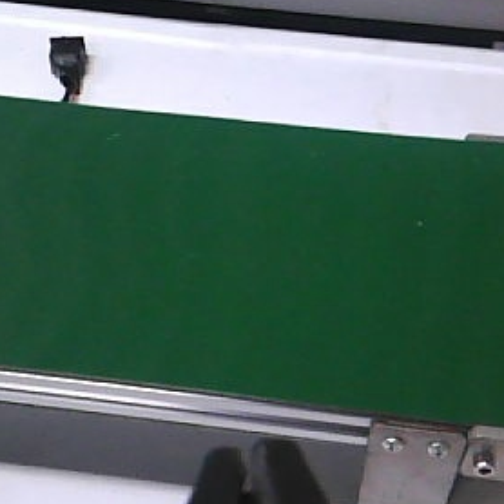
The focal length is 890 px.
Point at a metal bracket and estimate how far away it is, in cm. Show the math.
Position in the image: (410, 459)
Endpoints: (366, 463), (453, 478)
Size in the image = √((453 − 366)² + (478 − 463)²) = 88 px
True size ≈ 3.2 cm
Depth = focal length × true size ÷ size in the image = 890 × 3.2 ÷ 88 = 32.4 cm
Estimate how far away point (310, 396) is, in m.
0.316
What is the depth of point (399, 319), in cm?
33.8
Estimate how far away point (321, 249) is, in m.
0.361
